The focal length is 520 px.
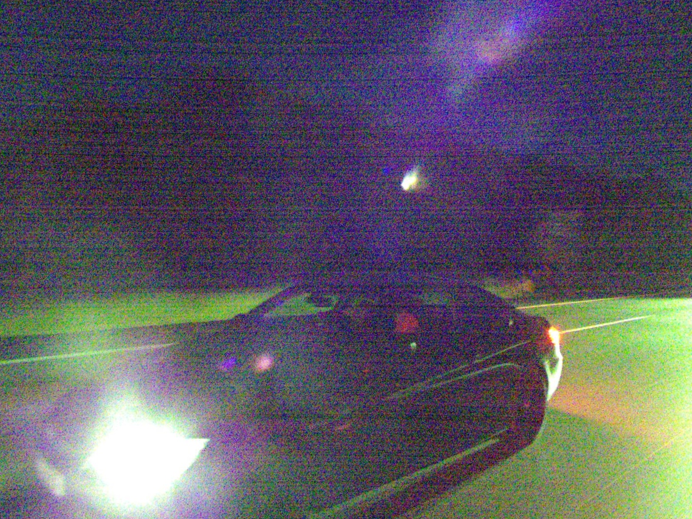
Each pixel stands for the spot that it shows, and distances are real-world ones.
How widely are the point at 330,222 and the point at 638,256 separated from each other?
197ft

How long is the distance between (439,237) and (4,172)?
2525 cm

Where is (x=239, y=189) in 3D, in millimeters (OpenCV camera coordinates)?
(-4900, -3093, 23593)

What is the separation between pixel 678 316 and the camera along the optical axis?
1531 centimetres

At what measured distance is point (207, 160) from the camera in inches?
936

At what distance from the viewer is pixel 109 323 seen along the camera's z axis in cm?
1227

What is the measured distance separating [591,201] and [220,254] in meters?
51.2

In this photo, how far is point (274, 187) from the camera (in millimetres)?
25732

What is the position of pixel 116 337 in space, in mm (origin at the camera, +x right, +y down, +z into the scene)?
(-4683, 1529, 10264)

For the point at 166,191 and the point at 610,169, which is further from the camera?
the point at 610,169

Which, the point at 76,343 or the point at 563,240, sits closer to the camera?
the point at 76,343

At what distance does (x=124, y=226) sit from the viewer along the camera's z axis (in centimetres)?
2226

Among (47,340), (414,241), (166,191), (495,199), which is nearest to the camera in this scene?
(47,340)

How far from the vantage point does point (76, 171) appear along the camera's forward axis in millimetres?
20798

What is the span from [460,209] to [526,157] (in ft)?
51.7

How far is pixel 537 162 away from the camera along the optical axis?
4568 centimetres

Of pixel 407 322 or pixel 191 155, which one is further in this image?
pixel 191 155

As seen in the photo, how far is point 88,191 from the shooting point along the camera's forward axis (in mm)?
20386

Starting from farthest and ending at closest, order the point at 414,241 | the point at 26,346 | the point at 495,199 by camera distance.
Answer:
the point at 495,199
the point at 414,241
the point at 26,346

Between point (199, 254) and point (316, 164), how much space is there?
8.09 meters

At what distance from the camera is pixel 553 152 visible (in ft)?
152

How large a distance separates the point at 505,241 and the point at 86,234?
101 ft

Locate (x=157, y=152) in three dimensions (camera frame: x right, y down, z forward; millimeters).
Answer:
(-9175, -5004, 24623)
